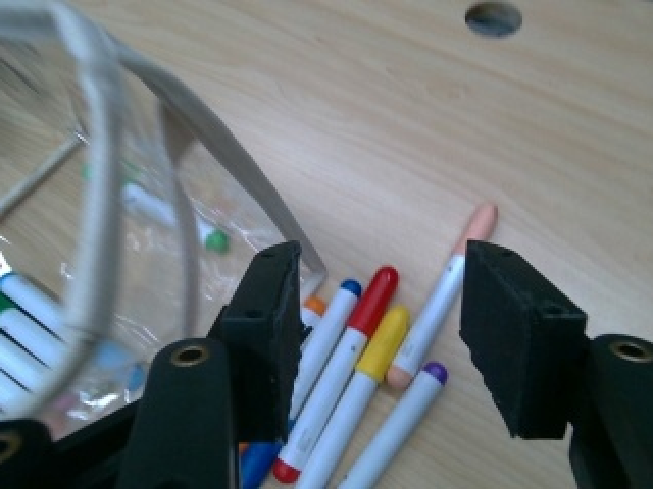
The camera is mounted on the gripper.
How far away does the point at [92, 465] sit from the point where this was shot, in centimeters?
=> The camera is 6.3 cm from the point at [92, 465].
In this photo, does the red-capped at pixel [362, 329] lie less than 12 cm from the point the shot was taken from? Write 1 for yes and 0 for no.
=> 0
Work out how far the point at [335, 282] is from the red-capped at pixel [362, 329]. I need it in centimeters.
=> It's about 4.2 cm.
Compute the norm of the vector from the point at [323, 210] to the point at [537, 227]. I need it in centimeters.
=> I'd say 14.8 cm.
Could you estimate how far the point at [537, 227] is from the camera, in centimeters?
=> 29.5 cm from the camera.
quick q: the point at [31, 194] farther from cam than the point at [335, 282]? Write 1 for yes and 0 for no.
=> 1
